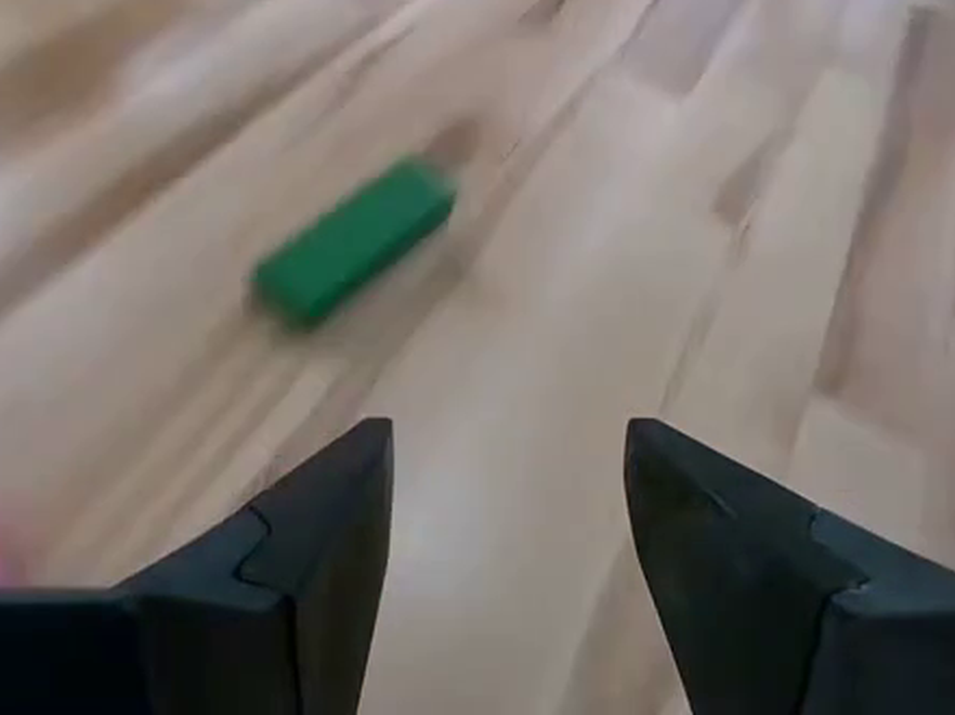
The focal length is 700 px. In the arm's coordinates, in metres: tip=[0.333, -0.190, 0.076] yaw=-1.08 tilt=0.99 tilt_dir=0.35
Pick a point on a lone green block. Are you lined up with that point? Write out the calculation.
Lone green block: at (356, 243)
Spot straight below the gripper: (422, 605)
Offset right in the image ≈ -0.028 m
Offset up in the image ≈ 0.105 m
Image right, in the arm's axes = (cos(yaw), sin(yaw)) = (cos(-1.08), sin(-1.08)) = (0.471, -0.882)
Image up, in the arm's axes = (-sin(yaw), cos(yaw)) = (0.882, 0.471)
Move = offset right · image right + offset up · image up = -0.028 · (0.471, -0.882) + 0.105 · (0.882, 0.471) = (0.079, 0.074) m
New position = tip + move = (0.333, -0.190) + (0.079, 0.074) = (0.412, -0.116) m
Length of the move = √(0.079² + 0.074²) = 0.108 m
Lined up (within 0.02 m)? 0.108 ≥ 0.02, so no
